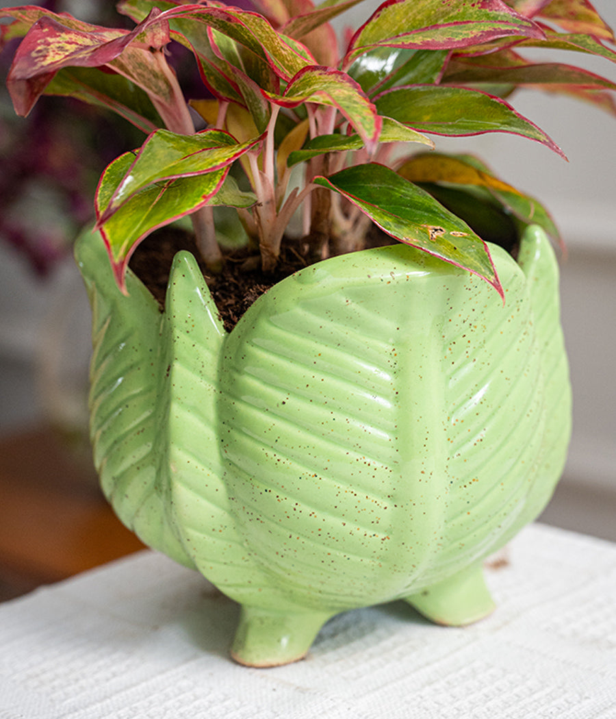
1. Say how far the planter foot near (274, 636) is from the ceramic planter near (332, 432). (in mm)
I'd say 83 mm.
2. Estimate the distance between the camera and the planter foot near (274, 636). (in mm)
The camera is 382 mm from the planter foot near (274, 636).
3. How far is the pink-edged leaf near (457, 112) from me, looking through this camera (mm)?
The pink-edged leaf near (457, 112) sits about 343 mm away.
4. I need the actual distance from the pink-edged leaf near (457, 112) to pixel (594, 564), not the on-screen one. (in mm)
I get 205 mm.
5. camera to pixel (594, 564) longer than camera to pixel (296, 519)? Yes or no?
yes
